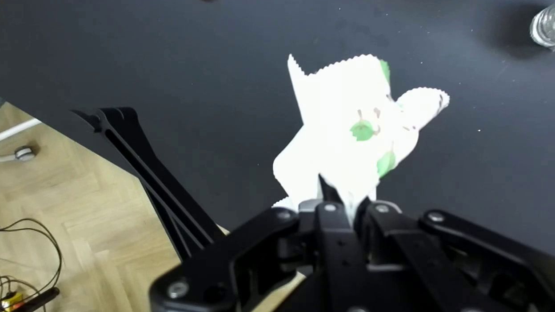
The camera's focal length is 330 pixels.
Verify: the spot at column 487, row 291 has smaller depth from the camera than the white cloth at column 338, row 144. yes
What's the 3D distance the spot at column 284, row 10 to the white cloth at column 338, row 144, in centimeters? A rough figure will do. They're about 37 centimeters apart.
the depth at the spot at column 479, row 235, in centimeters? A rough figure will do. 11 centimeters from the camera.
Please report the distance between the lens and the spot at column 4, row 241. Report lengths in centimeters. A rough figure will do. Roughly 170 centimeters from the viewpoint.
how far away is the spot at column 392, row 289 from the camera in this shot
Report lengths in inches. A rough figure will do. Around 3 inches.
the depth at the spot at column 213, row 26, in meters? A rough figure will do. The depth is 0.51 meters.
